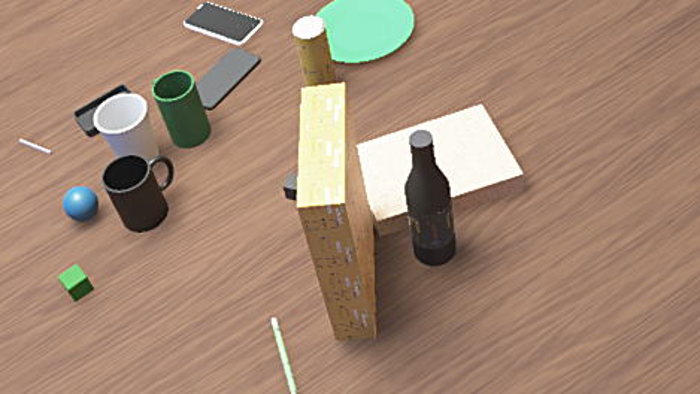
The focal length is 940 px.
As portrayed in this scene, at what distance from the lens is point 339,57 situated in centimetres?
163.4

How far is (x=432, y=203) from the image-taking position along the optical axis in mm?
1238

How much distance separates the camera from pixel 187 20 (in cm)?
177.7

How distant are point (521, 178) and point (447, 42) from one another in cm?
35.5

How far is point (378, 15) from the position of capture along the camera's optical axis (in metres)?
1.705

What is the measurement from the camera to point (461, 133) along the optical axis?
144.6 centimetres

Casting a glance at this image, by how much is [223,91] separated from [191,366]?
21.27 inches

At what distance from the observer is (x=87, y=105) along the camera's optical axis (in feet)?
5.419

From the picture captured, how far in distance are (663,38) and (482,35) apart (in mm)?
282

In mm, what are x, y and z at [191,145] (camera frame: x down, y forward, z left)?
(-86, 1561, 264)

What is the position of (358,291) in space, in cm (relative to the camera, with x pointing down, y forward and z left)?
(12.0, 119.6, -1.1)

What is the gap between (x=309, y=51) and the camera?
59.88 inches

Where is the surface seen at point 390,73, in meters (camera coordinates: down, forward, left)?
(-0.208, 1.609, -0.067)

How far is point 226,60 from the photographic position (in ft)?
5.525

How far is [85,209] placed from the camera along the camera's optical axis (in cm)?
145.8
